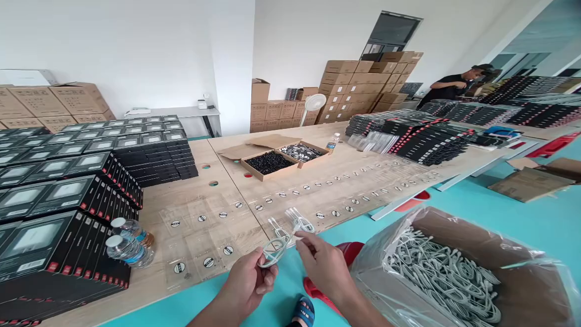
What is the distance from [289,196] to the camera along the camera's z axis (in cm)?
85.0

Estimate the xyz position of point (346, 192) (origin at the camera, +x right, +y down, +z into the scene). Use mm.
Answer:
(284, 204, 973)

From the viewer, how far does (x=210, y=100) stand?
7.299 ft

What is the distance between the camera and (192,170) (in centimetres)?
81.5

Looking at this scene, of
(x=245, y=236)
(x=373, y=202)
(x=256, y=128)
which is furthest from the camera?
(x=256, y=128)

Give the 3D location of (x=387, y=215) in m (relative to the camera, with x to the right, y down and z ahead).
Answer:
(0.862, 0.632, 1.795)

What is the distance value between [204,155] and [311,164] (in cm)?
75.5

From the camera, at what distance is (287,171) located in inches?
40.58

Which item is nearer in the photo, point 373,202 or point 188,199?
point 188,199

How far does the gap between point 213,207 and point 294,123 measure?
280.4 cm

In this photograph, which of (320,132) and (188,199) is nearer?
(188,199)

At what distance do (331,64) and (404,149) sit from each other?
2.503m

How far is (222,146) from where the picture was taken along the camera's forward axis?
1.214 meters

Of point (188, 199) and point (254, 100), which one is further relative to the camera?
point (254, 100)

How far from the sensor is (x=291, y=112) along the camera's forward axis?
3.149m

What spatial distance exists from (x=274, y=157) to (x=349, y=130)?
0.970 m

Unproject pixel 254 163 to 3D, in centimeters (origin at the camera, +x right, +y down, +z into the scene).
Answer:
(-23.1, -0.3, 100.4)

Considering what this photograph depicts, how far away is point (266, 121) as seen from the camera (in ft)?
9.285

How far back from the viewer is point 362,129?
159.6 centimetres

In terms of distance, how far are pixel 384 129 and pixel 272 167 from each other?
1.082m

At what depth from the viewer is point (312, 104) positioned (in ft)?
7.664

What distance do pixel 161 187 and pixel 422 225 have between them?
4.393ft

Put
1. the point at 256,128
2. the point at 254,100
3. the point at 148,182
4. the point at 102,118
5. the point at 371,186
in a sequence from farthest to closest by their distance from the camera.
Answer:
the point at 256,128, the point at 254,100, the point at 102,118, the point at 371,186, the point at 148,182
